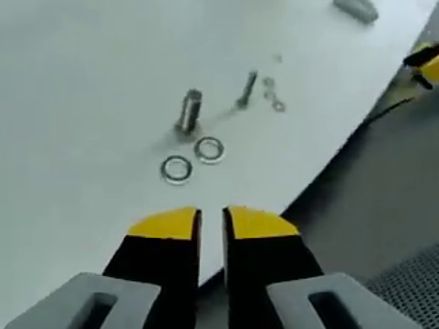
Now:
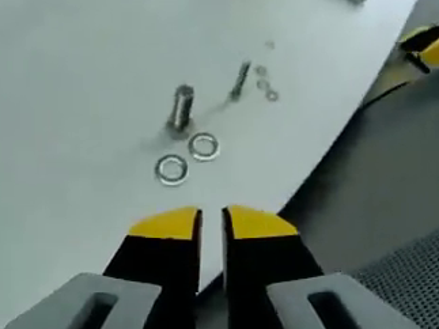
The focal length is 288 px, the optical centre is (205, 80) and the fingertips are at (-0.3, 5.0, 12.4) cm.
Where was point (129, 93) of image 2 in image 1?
[140, 95]
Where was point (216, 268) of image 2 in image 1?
[216, 267]
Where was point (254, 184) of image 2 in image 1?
[258, 187]
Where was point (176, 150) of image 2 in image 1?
[181, 151]
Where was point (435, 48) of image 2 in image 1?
[435, 63]
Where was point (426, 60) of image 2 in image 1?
[427, 76]
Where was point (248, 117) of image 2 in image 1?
[254, 125]
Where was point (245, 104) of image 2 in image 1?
[252, 112]
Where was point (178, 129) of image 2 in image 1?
[185, 132]
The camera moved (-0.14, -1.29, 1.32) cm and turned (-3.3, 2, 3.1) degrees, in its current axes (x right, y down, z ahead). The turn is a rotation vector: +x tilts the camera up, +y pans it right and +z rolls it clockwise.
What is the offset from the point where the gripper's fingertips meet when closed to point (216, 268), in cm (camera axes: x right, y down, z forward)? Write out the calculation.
In image 1: (216, 267)
Lens distortion: large, but it mostly cancels out here
With the camera's turn undone = (216, 267) rotated by (3.3, -2, -3.1) degrees = (215, 243)
Shift in y = 243 - 268 = -25 px
Pixels from centre = 243 - 80 = 163 px
Depth = (focal length * move down - pixels from centre * move ahead) / shift = (288 * (-1.29) - 163 * 1.32) / (-25) = (-371.52 - 215.16) / (-25) = -586.68 / (-25) = 23.5 cm
Right of the camera: about 1.1 cm
Down from the camera: about 18.1 cm
From the fingertips = (right, down, depth) - fingertips = (1.1, 18.1, 23.5) - (-0.3, 5.0, 12.4) = (1.4, 13.1, 11.1) cm
Between the fingers? no
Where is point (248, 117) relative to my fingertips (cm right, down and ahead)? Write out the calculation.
In image 1: (254, 125)
Lens distortion: small
With the camera's turn undone = (254, 125) rotated by (3.3, -2, -3.1) degrees = (245, 106)
Shift in y = 106 - 117 = -11 px
Pixels from centre = 106 - 80 = 26 px
Depth = (focal length * move down - pixels from centre * move ahead) / shift = (288 * (-1.29) - 26 * 1.32) / (-11) = (-371.52 - 34.32) / (-11) = -405.84 / (-11) = 36.9 cm
Right of the camera = (x - centre x) * depth / focal length = (248 - 205) * 36.9 / 288 = 5.5 cm
Down from the camera = (y - centre y) * depth / focal length = (117 - 80) * 36.9 / 288 = 4.7 cm
From the fingertips = (right, down, depth) - fingertips = (5.5, 4.7, 36.9) - (-0.3, 5.0, 12.4) = (5.8, -0.3, 24.5) cm
Between the fingers? no
